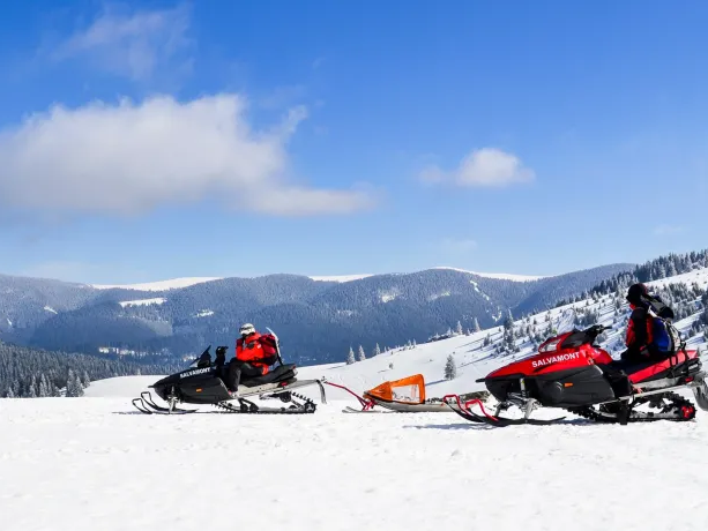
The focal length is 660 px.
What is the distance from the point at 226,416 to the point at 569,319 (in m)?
7.70

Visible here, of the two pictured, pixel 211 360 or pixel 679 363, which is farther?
pixel 211 360

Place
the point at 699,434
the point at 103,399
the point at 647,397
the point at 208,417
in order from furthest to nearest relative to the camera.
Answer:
the point at 103,399, the point at 208,417, the point at 647,397, the point at 699,434

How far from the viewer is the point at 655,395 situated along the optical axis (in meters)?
11.4

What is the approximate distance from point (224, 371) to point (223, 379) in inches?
7.5

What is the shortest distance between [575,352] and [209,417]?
25.4 feet

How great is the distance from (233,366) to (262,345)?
2.74 feet

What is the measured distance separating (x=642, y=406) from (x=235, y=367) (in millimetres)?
9064

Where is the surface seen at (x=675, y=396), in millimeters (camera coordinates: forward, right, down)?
(11347, 5529, 2258)

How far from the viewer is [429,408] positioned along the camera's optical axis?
14.3m

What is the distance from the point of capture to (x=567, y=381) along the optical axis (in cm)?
1118

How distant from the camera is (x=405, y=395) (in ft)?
48.5

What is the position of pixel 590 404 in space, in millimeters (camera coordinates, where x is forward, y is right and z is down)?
(11239, 4038, 2375)

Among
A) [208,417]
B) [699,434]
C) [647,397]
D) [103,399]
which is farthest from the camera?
[103,399]

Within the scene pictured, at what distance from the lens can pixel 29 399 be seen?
799 inches

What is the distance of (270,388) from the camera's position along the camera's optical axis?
15.5m

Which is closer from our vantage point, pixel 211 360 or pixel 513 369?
pixel 513 369

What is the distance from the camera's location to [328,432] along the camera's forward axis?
11110 millimetres

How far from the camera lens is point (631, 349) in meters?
11.9

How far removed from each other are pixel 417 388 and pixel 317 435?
4567 millimetres

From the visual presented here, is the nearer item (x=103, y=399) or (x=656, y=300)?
(x=656, y=300)

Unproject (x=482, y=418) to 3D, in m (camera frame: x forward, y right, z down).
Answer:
(11.45, 2.23, 2.66)

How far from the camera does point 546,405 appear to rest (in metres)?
11.3
